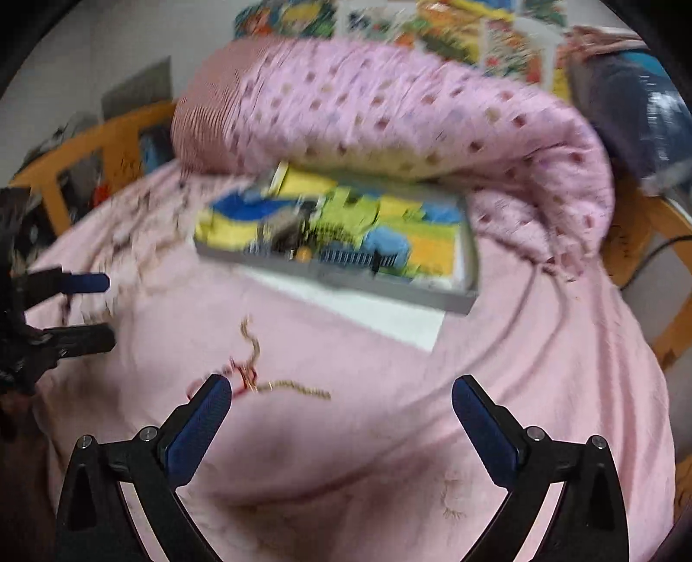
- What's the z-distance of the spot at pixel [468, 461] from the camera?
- 148 millimeters
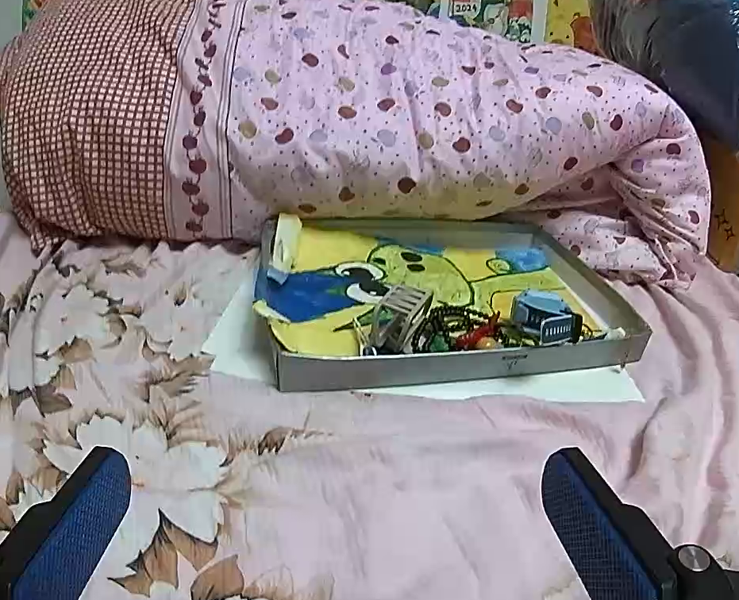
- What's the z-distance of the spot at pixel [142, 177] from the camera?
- 463 millimeters
